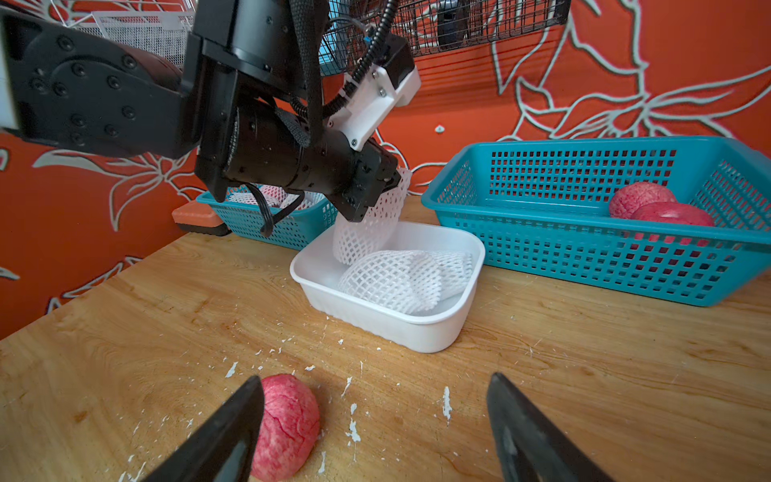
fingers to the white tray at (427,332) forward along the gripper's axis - 0.140 m
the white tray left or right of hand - right
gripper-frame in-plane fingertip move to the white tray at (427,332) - right 0.048 m and down 0.115 m
